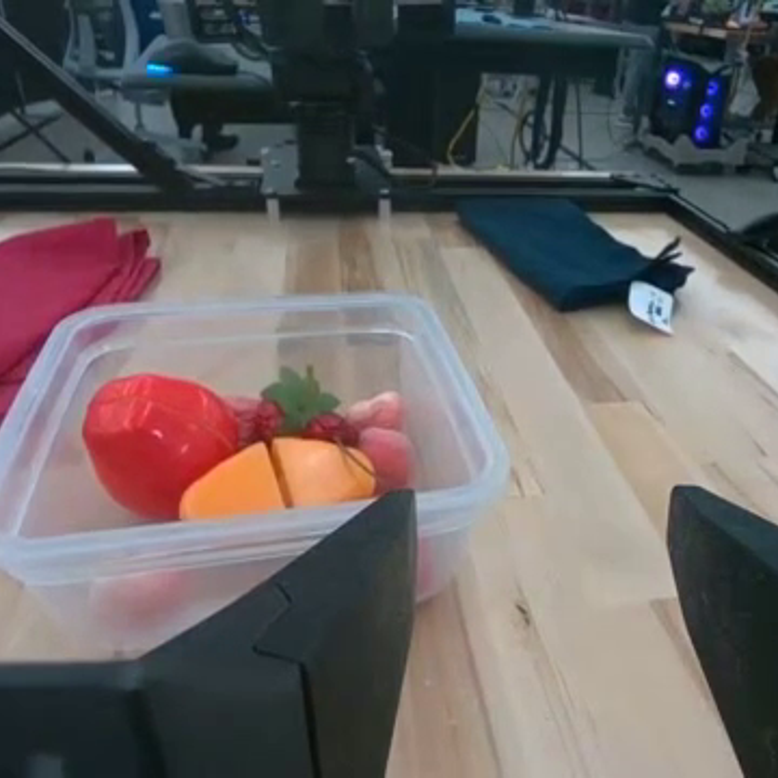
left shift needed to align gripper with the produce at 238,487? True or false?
true
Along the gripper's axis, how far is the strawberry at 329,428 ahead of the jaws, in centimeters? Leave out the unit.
19.0
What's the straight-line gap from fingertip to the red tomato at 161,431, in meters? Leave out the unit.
0.220
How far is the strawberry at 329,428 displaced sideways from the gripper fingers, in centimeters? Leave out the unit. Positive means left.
7.7
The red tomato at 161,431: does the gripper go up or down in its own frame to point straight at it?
down
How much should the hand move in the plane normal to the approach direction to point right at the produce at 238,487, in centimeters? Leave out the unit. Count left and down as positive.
[10.4, 7.5]
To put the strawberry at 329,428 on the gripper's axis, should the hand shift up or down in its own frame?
down
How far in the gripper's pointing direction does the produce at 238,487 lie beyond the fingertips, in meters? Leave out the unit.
0.147
